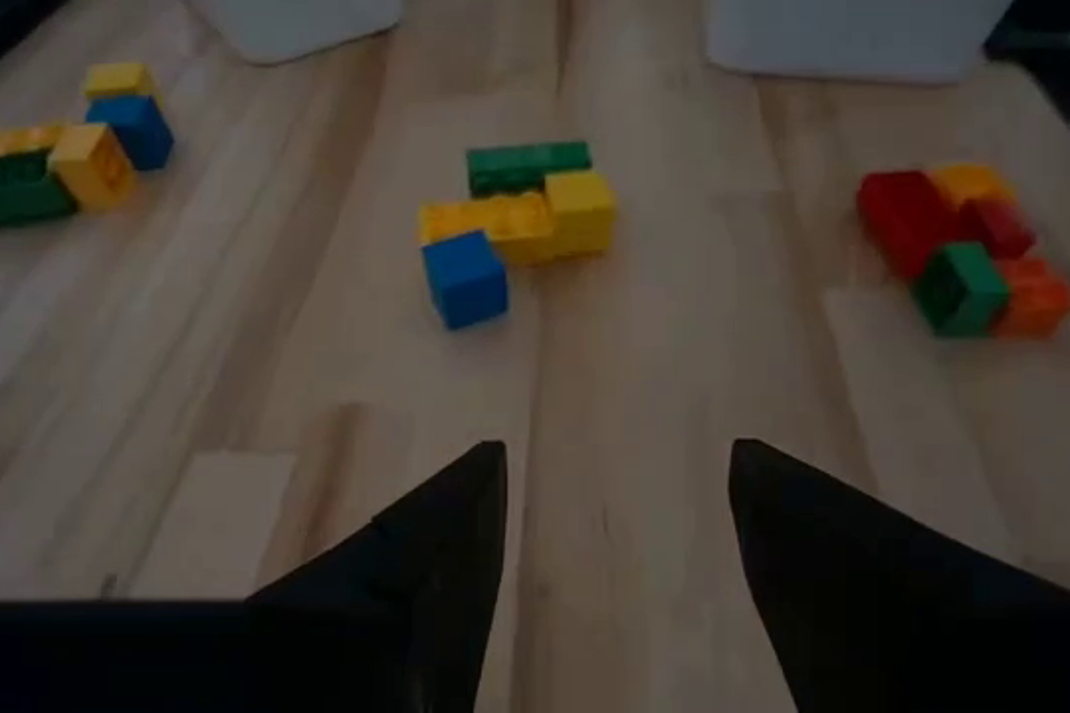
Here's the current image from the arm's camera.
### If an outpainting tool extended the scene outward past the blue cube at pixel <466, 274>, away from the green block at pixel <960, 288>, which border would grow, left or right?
Left

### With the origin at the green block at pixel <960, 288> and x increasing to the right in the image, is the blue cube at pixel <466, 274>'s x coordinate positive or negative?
Negative

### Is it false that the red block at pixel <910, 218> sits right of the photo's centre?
No

